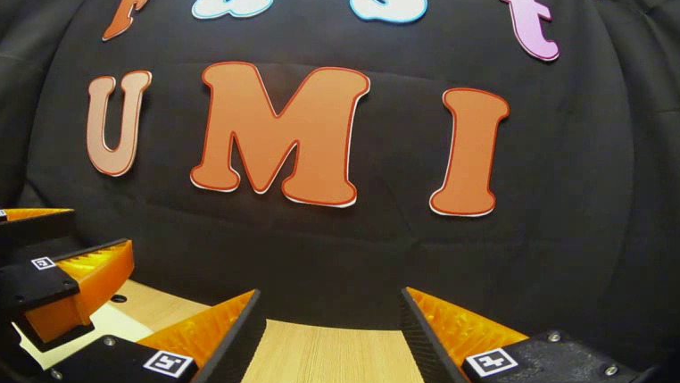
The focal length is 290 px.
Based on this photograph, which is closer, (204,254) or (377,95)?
(377,95)

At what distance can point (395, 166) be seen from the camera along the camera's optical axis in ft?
1.841

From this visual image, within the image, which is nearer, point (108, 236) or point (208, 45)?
point (208, 45)

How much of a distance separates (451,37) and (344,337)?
2.775ft

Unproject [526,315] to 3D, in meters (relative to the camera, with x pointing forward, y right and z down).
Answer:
(0.616, 0.532, 0.417)

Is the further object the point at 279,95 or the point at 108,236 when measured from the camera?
the point at 108,236

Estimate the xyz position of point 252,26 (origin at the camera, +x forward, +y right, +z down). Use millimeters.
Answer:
(537, -201, -431)

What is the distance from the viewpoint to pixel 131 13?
526mm

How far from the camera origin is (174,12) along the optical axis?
20.83 inches

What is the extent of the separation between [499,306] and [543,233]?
0.242 metres

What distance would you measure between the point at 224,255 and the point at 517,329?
2.771 feet

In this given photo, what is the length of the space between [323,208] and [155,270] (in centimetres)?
51.4

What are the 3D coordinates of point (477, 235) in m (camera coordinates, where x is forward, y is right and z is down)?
(0.581, 0.307, 0.116)

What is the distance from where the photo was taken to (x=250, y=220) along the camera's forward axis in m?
0.590

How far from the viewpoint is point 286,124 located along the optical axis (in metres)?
0.550

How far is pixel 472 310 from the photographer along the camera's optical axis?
2.042 ft

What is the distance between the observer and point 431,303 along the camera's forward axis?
0.128 metres

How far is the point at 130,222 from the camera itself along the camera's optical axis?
1.968 ft

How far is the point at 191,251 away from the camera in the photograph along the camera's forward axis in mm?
614

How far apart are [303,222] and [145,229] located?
42.4 cm

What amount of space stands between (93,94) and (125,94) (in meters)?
0.163
